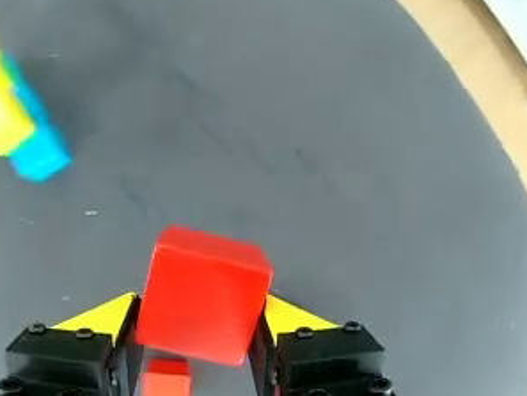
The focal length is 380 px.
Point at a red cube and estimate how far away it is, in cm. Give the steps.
Pixel: (201, 297)
Edge pixels: (146, 282), (262, 311)
Size in pixels = √((262 - 146)² + (311 - 282)²) = 120 px
Actual size ≈ 3.1 cm
Distance = focal length × actual size / size in pixels = 380 × 3.1 / 120 = 9.8 cm
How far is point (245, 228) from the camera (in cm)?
26.6
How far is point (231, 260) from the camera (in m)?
0.093
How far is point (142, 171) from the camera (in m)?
0.272
